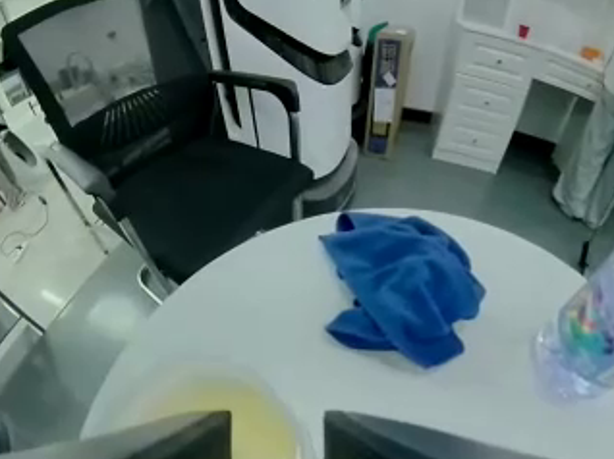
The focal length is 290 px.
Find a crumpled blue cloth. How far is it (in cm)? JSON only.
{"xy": [404, 286], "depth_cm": 18.8}
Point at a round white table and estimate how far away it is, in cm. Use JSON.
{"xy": [265, 301], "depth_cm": 23.6}
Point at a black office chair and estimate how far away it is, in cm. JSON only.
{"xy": [209, 128], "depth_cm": 91.8}
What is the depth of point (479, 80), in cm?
110.7
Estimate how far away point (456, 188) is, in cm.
135.1
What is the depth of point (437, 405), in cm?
16.8
